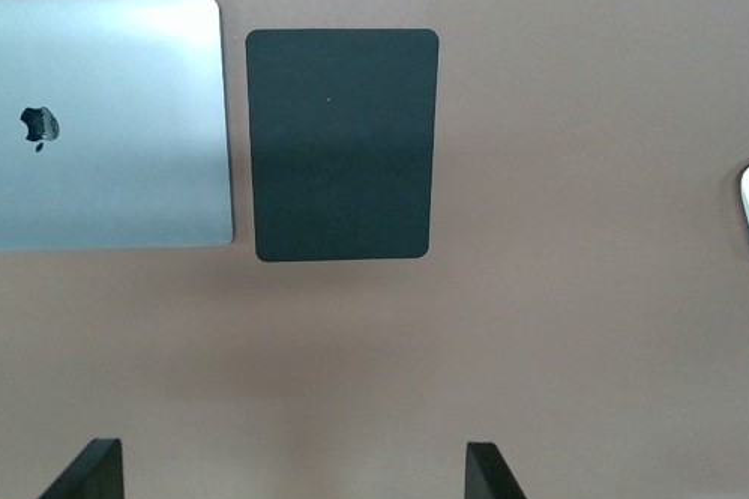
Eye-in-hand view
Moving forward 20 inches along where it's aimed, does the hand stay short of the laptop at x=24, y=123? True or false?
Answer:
false
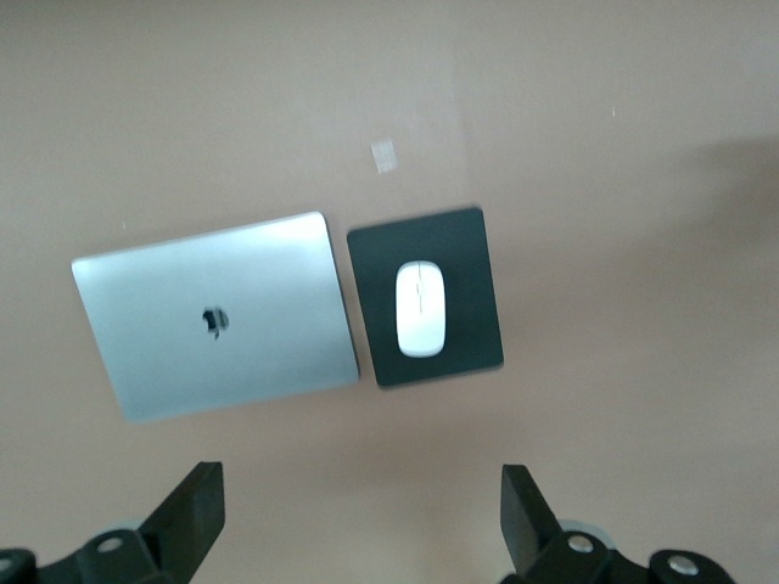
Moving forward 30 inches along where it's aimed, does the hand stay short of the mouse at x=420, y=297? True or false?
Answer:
false
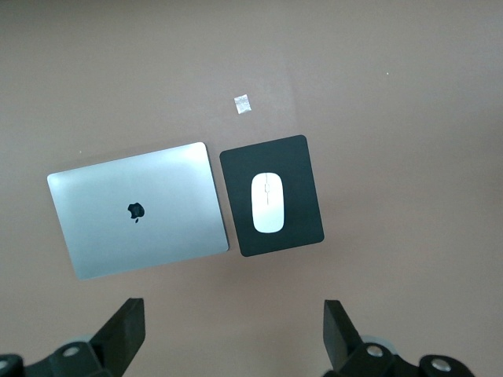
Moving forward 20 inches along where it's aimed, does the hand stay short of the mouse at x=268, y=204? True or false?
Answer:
false
